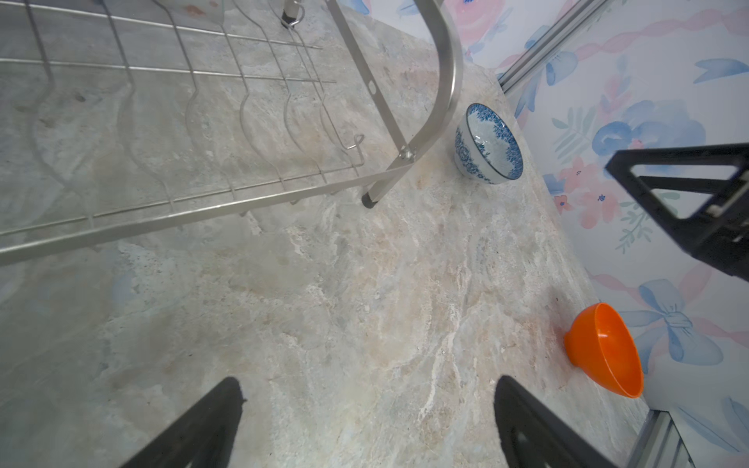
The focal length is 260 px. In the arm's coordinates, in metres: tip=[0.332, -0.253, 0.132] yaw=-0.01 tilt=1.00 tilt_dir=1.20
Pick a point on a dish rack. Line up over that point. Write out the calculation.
Dish rack: at (446, 81)
Spot straight below the gripper: (284, 383)
Gap right in the picture ≈ 0.056 m
Gap up in the picture ≈ 0.176 m
Picture right, in the arm's axes = (cos(yaw), sin(yaw)) = (cos(-0.01), sin(-0.01)) = (1.000, -0.010)
Picture up, in the arm's axes = (-sin(yaw), cos(yaw)) = (0.010, 1.000)
Move = gap right × picture right + gap up × picture up = 0.056 × (1.000, -0.010) + 0.176 × (0.010, 1.000) = (0.058, 0.175) m
New position = tip + move = (0.332, -0.253) + (0.058, 0.175) = (0.390, -0.078) m
Distance to move = √(0.058² + 0.175²) = 0.184 m
Lined up to begin with (within 0.02 m)? 0.184 ≥ 0.02, so no
